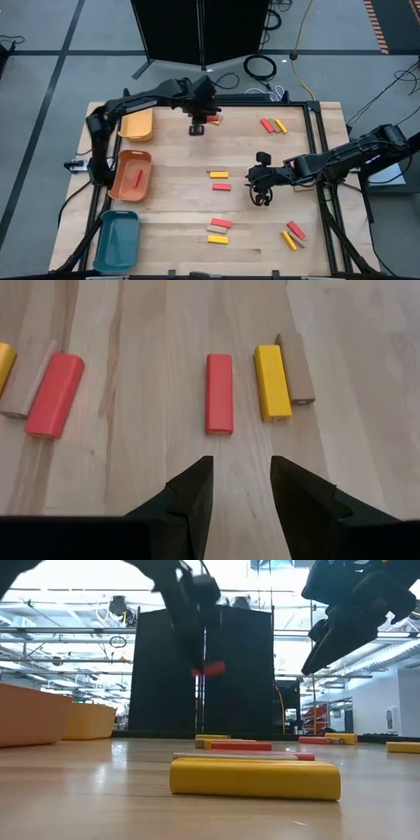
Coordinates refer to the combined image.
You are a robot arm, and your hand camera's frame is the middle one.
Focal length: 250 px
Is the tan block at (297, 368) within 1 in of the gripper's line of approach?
No.

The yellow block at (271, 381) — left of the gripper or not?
No.

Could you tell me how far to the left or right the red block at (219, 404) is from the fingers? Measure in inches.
Left 0.5 in.

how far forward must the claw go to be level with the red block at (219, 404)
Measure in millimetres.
116 mm.

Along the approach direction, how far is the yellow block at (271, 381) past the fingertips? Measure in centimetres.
13.5 cm.

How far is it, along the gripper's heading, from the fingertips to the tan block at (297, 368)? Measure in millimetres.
148 mm.

